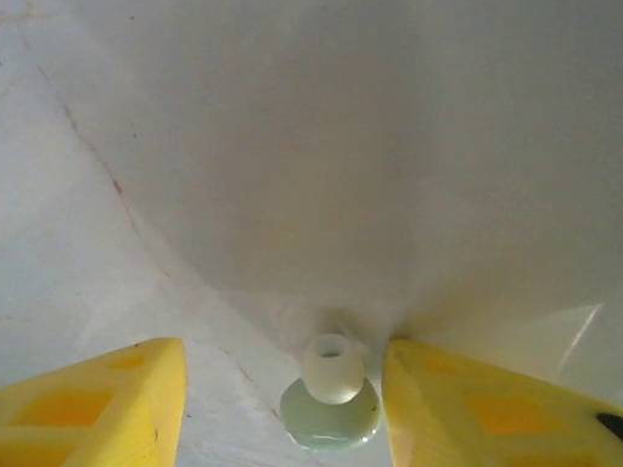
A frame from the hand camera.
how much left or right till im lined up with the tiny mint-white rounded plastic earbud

right 0.8 centimeters

